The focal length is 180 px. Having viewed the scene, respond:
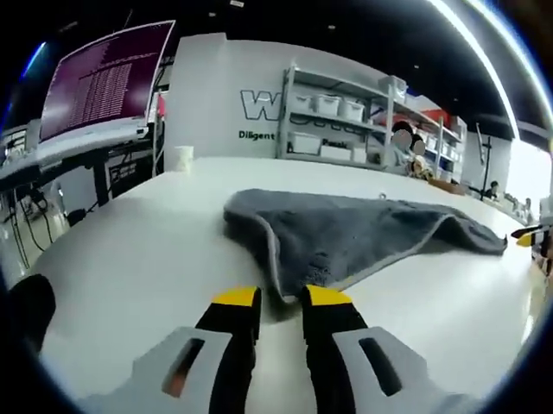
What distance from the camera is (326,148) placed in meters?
2.355

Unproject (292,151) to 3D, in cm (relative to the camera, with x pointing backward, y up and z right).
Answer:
(-235.7, 73.3, 16.5)

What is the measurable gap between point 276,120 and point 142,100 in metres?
2.563

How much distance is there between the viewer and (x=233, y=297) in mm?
90

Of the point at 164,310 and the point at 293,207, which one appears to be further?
the point at 293,207

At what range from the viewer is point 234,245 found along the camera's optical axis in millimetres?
198

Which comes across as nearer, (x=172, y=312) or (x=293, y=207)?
(x=172, y=312)

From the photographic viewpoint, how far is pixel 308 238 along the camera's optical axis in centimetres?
20.3

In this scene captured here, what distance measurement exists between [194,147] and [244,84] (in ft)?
3.876

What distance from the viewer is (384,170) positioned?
4.989 ft

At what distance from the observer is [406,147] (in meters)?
1.454

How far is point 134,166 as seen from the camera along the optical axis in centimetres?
178.5

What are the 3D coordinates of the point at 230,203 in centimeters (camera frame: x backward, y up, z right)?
(-28.3, 0.5, -7.9)

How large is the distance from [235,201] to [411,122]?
4128mm

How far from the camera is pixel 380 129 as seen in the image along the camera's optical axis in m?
2.131

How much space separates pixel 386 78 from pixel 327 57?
40.69 inches

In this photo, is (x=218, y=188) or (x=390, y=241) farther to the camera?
(x=218, y=188)
